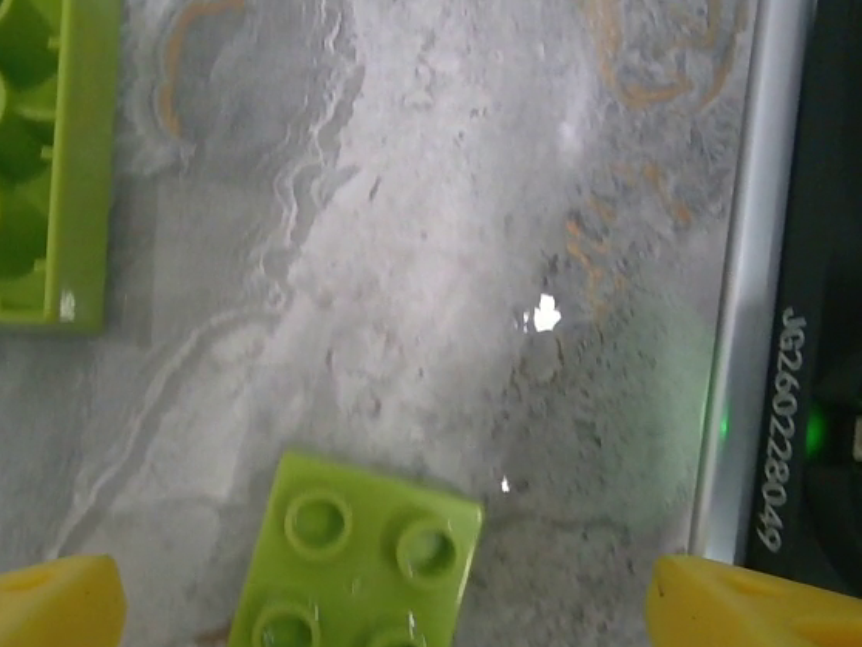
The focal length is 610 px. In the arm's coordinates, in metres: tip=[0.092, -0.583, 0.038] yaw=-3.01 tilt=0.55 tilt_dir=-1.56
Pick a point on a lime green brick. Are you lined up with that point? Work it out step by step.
Lime green brick: at (348, 607)
Where the gripper would land: (383, 590)
Gap right in the image ~ -0.005 m
Gap up in the image ~ 0.000 m
Image right, in the arm's axes = (cos(yaw), sin(yaw)) = (cos(-3.01), sin(-3.01)) = (-0.991, -0.131)
Image up, in the arm's axes = (-sin(yaw), cos(yaw)) = (0.131, -0.991)
Move = gap right * image right + gap up * image up = -0.005 * (-0.991, -0.131) + 0.000 * (0.131, -0.991) = (0.005, 0.001) m
Target = tip + move = (0.092, -0.583) + (0.005, 0.001) = (0.097, -0.582) m
Distance to move = sqrt(0.005**2 + 0.001**2) = 0.005 m
Lined up (within 0.02 m)? 0.005 < 0.02, so yes
